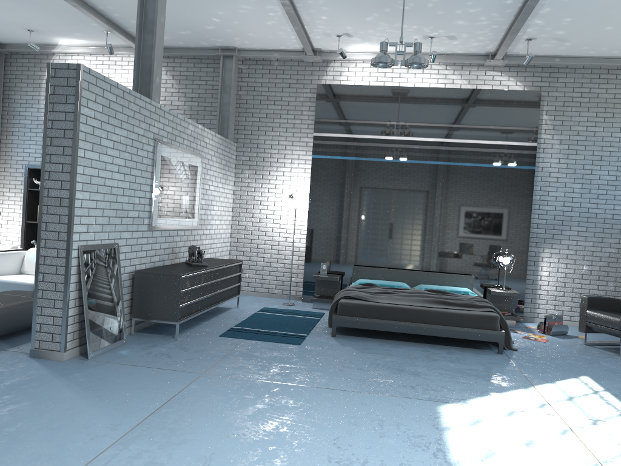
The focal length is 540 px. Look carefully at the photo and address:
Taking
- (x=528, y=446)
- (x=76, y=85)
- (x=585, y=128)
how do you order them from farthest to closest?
(x=585, y=128) → (x=76, y=85) → (x=528, y=446)

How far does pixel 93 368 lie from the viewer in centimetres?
440

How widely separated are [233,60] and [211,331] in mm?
4635

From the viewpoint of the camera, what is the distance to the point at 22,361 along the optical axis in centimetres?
445

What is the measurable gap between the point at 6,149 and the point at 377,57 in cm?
715

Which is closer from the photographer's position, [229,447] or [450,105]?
[229,447]

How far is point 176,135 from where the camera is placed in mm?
6490

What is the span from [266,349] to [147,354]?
117cm

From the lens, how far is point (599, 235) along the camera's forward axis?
8087mm

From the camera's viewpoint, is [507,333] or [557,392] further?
[507,333]

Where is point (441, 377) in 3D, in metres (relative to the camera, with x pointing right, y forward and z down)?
(1.18, 4.87, 1.30)

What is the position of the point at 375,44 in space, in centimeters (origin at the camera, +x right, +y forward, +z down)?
(97, 801, -280)

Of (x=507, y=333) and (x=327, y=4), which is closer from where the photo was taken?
(x=507, y=333)

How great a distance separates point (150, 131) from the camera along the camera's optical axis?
582 cm

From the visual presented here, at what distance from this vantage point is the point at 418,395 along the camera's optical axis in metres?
4.28

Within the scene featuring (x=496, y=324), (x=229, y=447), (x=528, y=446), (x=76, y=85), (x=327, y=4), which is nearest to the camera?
(x=229, y=447)

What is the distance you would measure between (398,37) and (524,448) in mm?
5943

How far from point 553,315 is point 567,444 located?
4.24 m

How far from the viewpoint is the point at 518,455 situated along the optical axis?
3.27 m

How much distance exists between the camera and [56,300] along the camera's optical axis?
4546mm

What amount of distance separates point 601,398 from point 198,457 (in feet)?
11.4

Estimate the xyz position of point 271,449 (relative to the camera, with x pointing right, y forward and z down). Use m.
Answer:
(-0.22, 3.11, 1.25)

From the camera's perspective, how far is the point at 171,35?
325 inches
